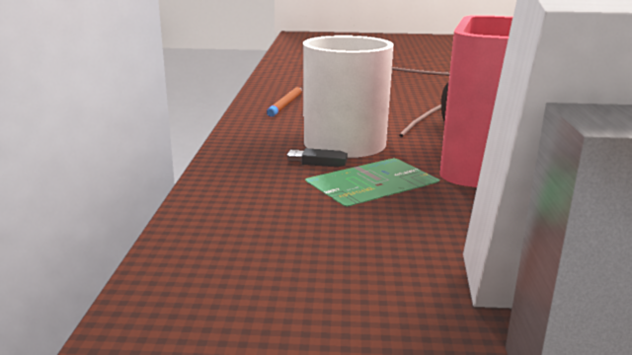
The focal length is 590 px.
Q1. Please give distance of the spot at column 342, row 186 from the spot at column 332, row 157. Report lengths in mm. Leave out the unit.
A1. 41

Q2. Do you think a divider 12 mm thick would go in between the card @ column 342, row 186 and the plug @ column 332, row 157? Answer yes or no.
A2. no

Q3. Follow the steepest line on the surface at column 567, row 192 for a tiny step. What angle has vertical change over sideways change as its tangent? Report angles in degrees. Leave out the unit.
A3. 90

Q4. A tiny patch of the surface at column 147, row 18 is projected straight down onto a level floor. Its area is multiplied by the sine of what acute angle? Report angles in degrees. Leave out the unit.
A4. 0

